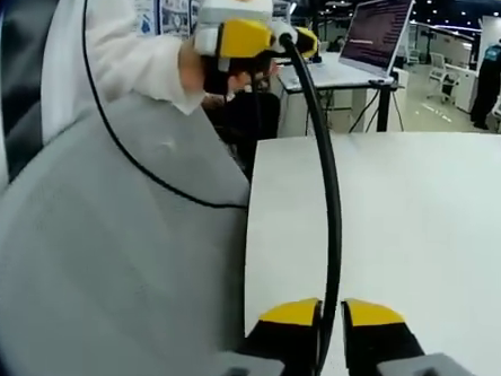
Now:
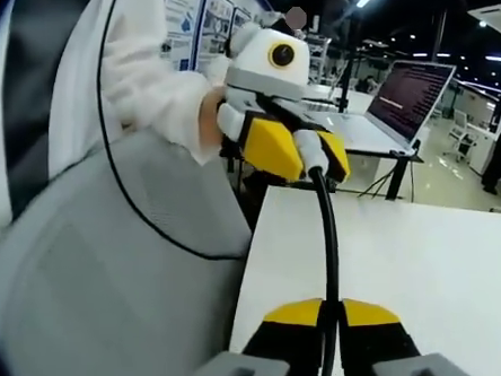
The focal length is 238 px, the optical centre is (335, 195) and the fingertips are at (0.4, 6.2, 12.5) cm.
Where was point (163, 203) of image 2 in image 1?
[157, 155]
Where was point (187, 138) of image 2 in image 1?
[170, 90]
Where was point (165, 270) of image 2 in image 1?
[168, 220]
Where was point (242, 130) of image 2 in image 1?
[217, 40]
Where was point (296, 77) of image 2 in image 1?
[260, 6]
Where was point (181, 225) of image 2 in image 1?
[179, 174]
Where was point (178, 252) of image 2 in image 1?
[180, 202]
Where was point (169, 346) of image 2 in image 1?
[181, 301]
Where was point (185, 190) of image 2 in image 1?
[176, 140]
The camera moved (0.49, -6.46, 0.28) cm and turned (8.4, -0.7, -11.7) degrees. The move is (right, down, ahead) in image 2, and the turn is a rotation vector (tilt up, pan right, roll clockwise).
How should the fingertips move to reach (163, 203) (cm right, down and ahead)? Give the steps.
Match in image 1: (157, 155)
Lens distortion: too large to triangulate
Estimated depth: about 22.7 cm
Right of the camera: about -20.3 cm
Down from the camera: about 1.0 cm
Offset = (right, down, depth) - fingertips = (-20.3, 1.0, 22.7) - (0.4, 6.2, 12.5) = (-20.7, -5.2, 10.2) cm
If I closed now, would that point be between the fingertips? no
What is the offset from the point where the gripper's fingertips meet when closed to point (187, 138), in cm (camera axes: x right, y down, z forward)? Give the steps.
Match in image 1: (170, 90)
Lens distortion: too large to triangulate
Estimated depth: about 24.3 cm
Right of the camera: about -17.8 cm
Down from the camera: about -6.9 cm
Offset = (right, down, depth) - fingertips = (-17.8, -6.9, 24.3) - (0.4, 6.2, 12.5) = (-18.2, -13.1, 11.8) cm
If I closed now, would that point be between the fingertips? no
